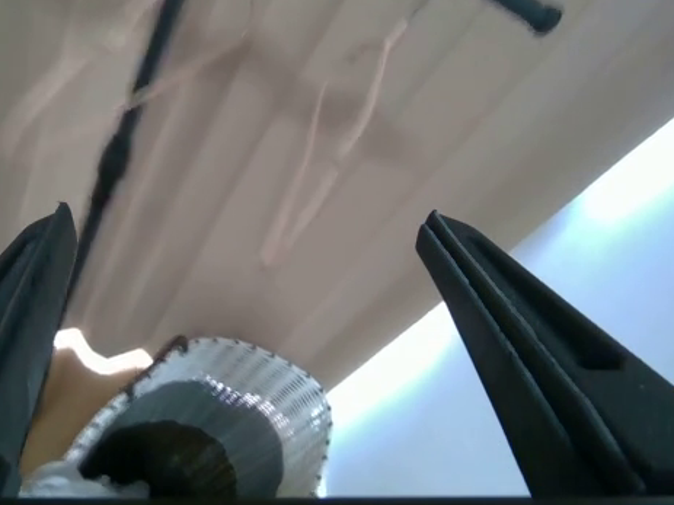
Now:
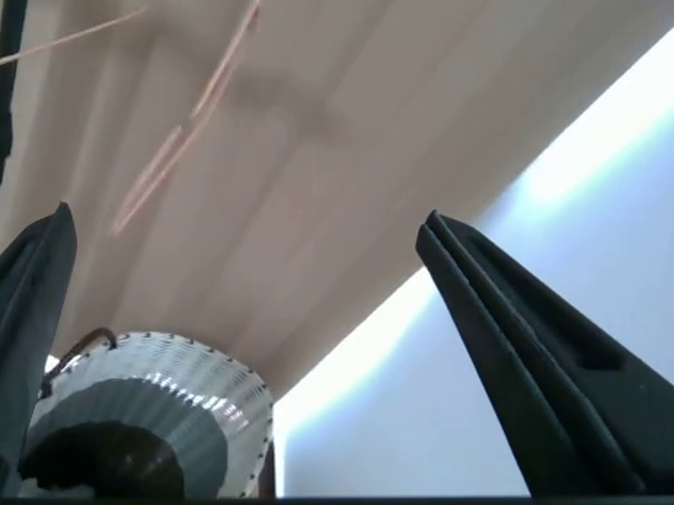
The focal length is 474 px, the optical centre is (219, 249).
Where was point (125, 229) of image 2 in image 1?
[187, 234]
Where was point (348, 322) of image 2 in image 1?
[395, 330]
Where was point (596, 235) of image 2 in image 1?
[655, 260]
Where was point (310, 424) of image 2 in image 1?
[353, 426]
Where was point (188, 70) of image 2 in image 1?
[268, 90]
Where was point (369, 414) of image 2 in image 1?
[416, 419]
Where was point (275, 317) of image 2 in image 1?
[320, 322]
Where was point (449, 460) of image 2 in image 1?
[502, 467]
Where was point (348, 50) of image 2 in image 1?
[423, 76]
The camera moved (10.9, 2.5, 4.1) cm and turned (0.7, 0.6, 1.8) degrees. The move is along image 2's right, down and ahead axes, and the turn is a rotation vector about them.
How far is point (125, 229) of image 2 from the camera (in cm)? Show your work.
Match in image 1: (187, 234)
Lens distortion: small
Without the rotation = (187, 234) rotated by (-0.7, -0.6, -1.8) degrees = (182, 241)
Disparity in x = 182 − 125 = 57 px
Pixels from centre = 182 − 219 = -37 px
Depth = (focal length × move right − pixels from centre × move ahead) / disparity = (474 × 10.9 − (-37) × 4.1) / 57 = (5166.6 − (-151.7)) / 57 = 5318.3 / 57 = 93.3 cm
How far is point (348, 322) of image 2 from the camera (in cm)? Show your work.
Match in image 1: (395, 330)
Lens distortion: small
Without the rotation = (395, 330) rotated by (-0.7, -0.6, -1.8) degrees = (392, 330)
Disparity in x = 392 − 348 = 44 px
Pixels from centre = 392 − 219 = 173 px
Depth = (focal length × move right − pixels from centre × move ahead) / disparity = (474 × 10.9 − 173 × 4.1) / 44 = (5166.6 − 709.3) / 44 = 4457.3 / 44 = 101.3 cm
